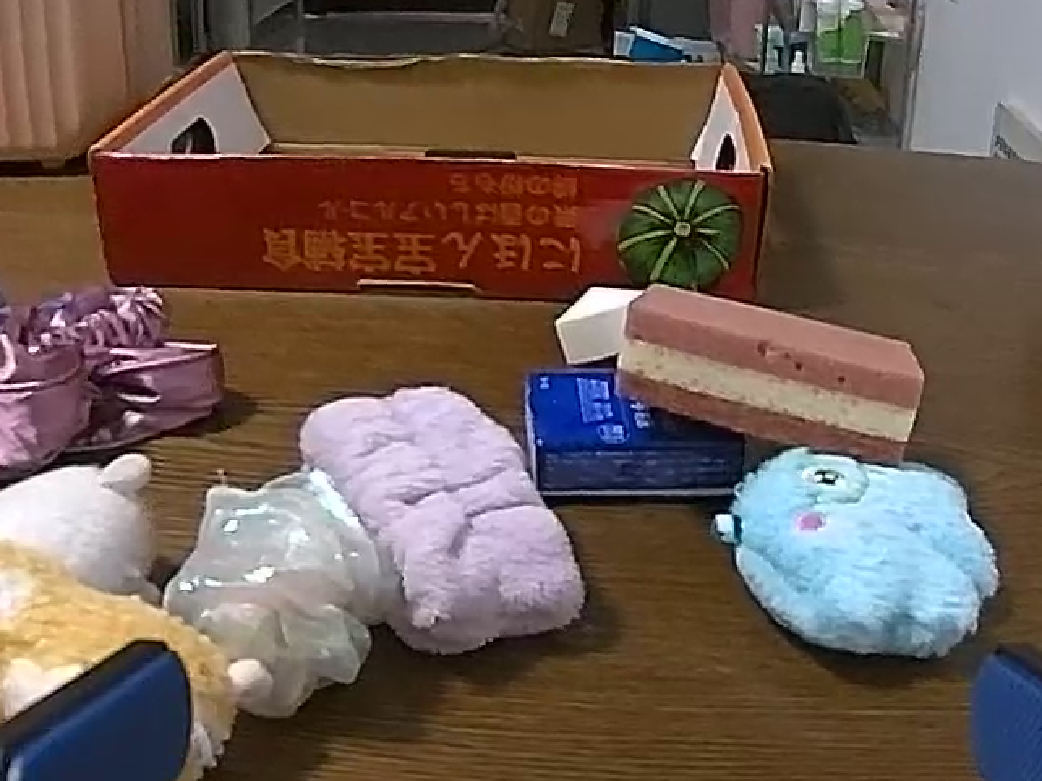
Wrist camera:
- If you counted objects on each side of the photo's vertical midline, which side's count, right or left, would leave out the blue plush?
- Left.
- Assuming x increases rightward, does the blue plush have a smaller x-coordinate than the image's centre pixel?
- No.
